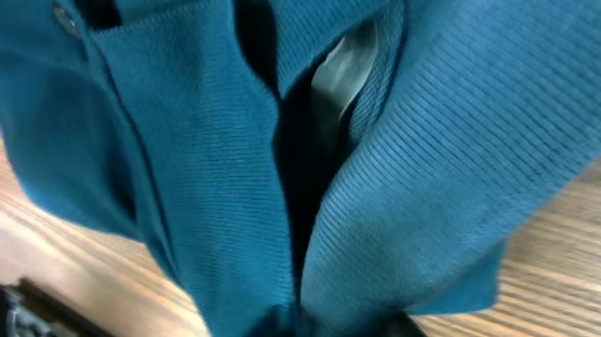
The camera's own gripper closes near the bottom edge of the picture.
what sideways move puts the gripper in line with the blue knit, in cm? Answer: 1.5 to the right
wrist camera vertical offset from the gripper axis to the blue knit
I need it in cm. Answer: 2.4 up
